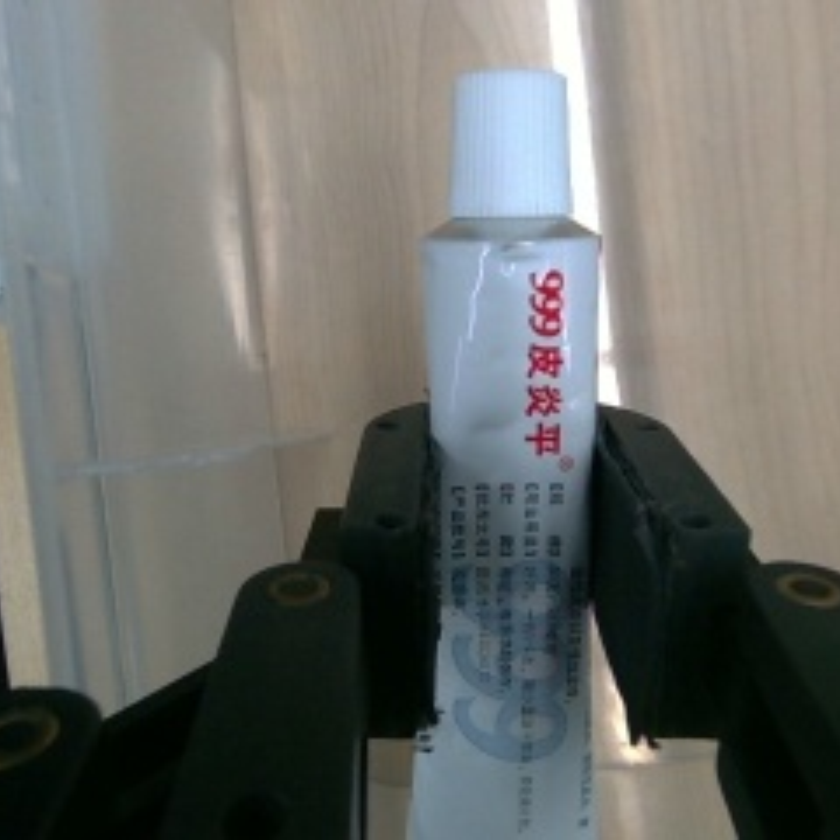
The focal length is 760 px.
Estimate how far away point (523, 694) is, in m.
0.090
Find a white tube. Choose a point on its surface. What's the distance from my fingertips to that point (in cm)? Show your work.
Where the fingertips would meet: pixel (506, 463), depth ≈ 11.2 cm
White tube: pixel (502, 778), depth ≈ 9.1 cm
Ahead = object depth - fingertip depth = 9.1 - 11.2 = -2.1 cm
Right of the fingertips ≈ -0.2 cm
Down from the fingertips ≈ 3.7 cm
Distance = √(ahead² + right² + down²) = √((-2.1)² + (-0.2)² + 3.7²) = 4.3 cm
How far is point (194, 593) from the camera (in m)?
0.191
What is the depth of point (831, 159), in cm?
18.9
